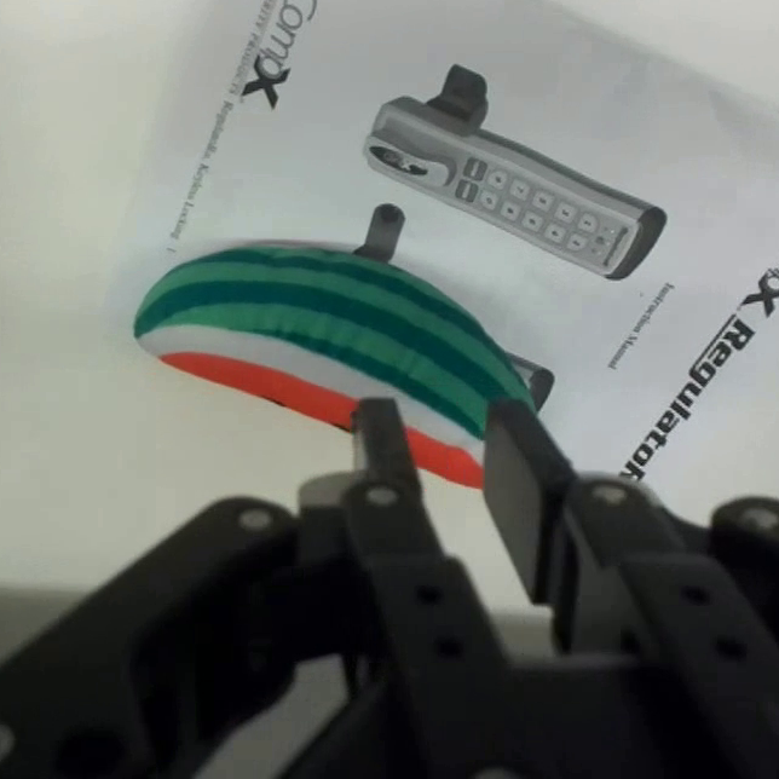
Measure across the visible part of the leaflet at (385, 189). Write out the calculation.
Actual span ≈ 21.5 cm
Opposite edges: (174, 91), (768, 366)
Span in pixels = √((768 - 174)² + (366 - 91)²) = 655 px
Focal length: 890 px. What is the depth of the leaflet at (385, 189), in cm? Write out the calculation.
Depth = focal length · actual span / span in pixels = 890 · 21.5 / 655 = 29.2 cm
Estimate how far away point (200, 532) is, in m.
0.118
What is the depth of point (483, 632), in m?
0.092
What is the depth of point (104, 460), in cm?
33.7
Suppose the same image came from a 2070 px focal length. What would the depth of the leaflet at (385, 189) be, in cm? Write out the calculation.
Depth = focal length · actual span / span in pixels = 2070 · 21.5 / 655 = 67.9 cm
